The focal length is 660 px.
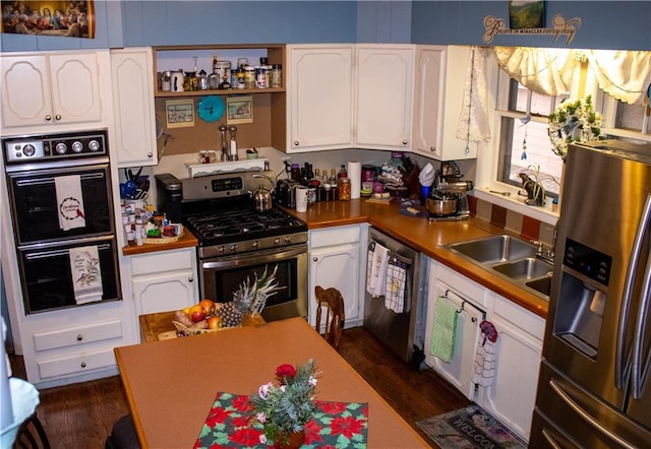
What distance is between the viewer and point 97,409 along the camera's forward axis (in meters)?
3.93

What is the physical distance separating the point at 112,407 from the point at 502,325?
2.33 m

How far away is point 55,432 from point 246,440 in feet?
6.93

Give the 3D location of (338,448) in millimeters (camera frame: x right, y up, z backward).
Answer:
(39, -696, -2055)

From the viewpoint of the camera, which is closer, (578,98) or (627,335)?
(627,335)

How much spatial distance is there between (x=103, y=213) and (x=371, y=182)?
2.06 meters

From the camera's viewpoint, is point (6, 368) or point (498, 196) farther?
point (498, 196)

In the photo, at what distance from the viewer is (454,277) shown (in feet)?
12.7

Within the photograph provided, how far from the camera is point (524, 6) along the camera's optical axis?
3492mm

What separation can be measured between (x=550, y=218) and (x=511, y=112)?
2.78 ft

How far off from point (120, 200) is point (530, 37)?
8.44 ft

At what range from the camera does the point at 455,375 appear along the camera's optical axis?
4.05 m

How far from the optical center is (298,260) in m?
4.52

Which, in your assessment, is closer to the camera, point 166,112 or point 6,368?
point 6,368

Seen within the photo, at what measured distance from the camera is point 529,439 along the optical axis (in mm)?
3299

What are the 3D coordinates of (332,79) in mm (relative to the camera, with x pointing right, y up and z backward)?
(47, 1020, -4656)

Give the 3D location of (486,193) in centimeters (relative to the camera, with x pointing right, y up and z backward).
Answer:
(109, 21, -449)

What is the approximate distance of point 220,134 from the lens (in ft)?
15.7

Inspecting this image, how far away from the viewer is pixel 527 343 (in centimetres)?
339

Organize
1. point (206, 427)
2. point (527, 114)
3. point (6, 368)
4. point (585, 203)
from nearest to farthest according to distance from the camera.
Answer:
point (6, 368) → point (206, 427) → point (585, 203) → point (527, 114)

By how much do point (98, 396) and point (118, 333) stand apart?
15.8 inches

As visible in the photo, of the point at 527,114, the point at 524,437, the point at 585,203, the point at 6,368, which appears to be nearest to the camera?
the point at 6,368

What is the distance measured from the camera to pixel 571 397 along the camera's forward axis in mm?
2904
